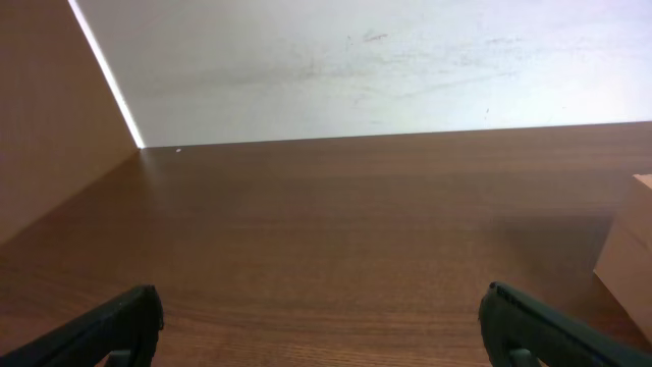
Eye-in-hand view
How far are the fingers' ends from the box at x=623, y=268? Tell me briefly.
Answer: The gap from the gripper tips to the box at x=623, y=268 is around 0.283 metres.
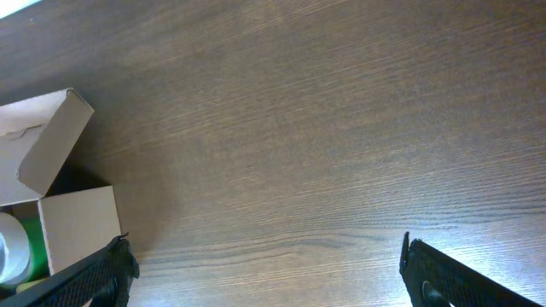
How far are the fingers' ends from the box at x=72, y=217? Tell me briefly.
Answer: The gap from the gripper tips to the box at x=72, y=217 is around 0.318 metres.
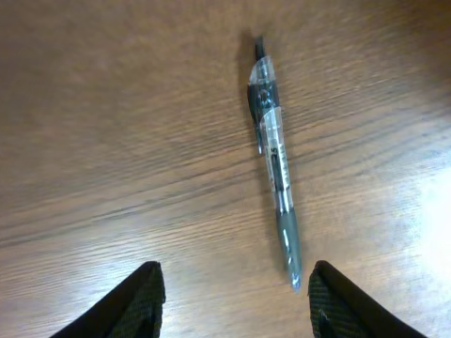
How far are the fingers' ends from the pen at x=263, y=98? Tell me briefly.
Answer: The gap from the gripper tips to the pen at x=263, y=98 is around 0.086 metres.
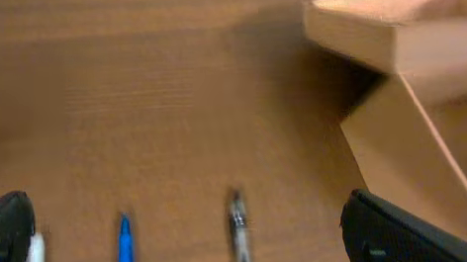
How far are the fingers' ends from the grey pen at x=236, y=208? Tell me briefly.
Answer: The gap from the gripper tips to the grey pen at x=236, y=208 is around 0.205 metres.
